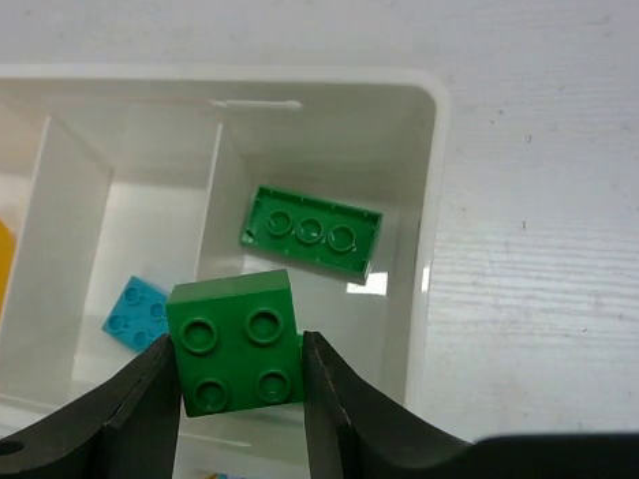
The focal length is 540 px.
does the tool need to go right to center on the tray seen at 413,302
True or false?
True
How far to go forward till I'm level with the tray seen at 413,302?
2.3 centimeters
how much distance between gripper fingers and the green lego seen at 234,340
1.4 centimeters
